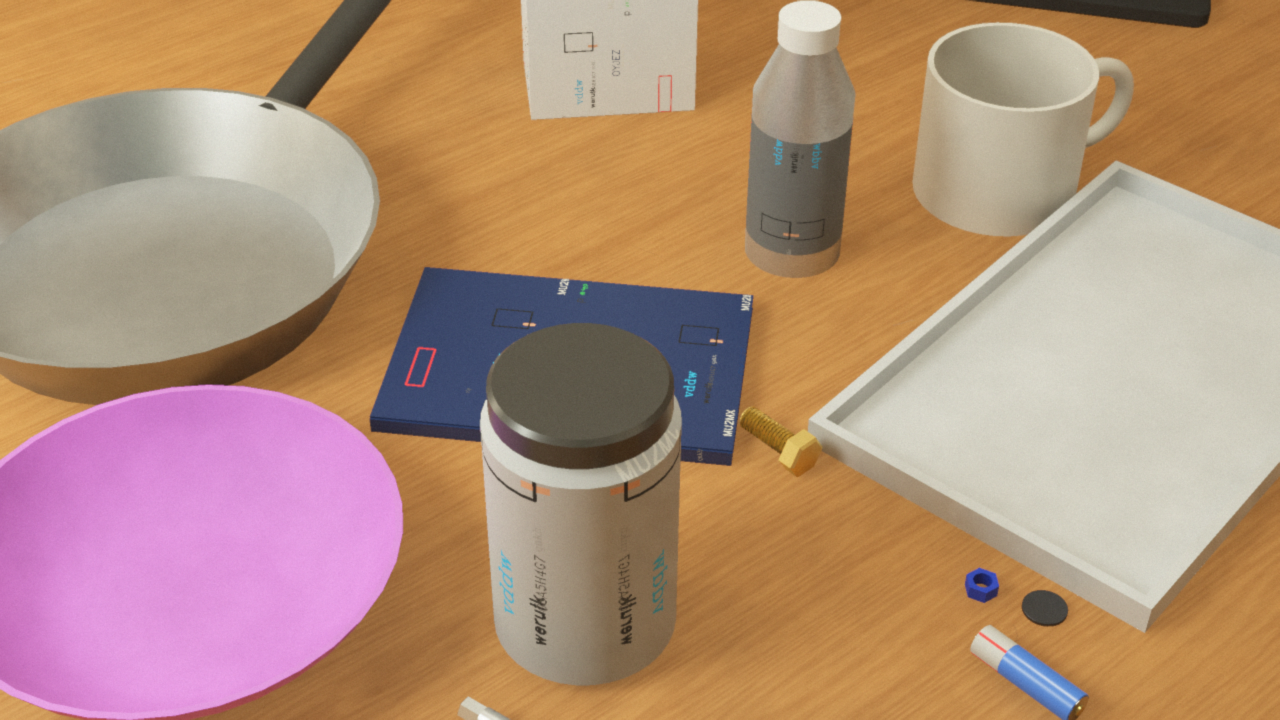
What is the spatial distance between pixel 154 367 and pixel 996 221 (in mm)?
447

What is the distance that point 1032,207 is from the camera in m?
0.966

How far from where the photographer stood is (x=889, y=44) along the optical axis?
113.0cm

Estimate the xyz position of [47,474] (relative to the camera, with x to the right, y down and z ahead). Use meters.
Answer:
(-0.260, 0.050, 0.788)

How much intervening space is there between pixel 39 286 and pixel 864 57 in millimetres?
510

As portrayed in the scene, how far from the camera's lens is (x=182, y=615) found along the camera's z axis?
2.496 ft

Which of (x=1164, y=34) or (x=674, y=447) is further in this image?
(x=1164, y=34)

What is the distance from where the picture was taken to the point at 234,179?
39.59 inches

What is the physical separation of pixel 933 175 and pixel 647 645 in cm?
36.4

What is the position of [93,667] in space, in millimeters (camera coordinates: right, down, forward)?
(-225, 126, 738)

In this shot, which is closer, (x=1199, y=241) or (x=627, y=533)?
(x=627, y=533)

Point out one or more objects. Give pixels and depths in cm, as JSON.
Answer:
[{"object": "nut", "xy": [984, 580], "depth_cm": 78.0}, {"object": "pan", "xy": [179, 230], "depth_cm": 96.9}]

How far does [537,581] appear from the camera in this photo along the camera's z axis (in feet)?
2.285

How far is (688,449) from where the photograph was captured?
83.5 cm

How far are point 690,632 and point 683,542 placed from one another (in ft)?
0.172

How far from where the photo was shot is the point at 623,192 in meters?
1.005

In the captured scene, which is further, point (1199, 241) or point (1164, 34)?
point (1164, 34)

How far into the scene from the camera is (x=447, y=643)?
29.73 inches
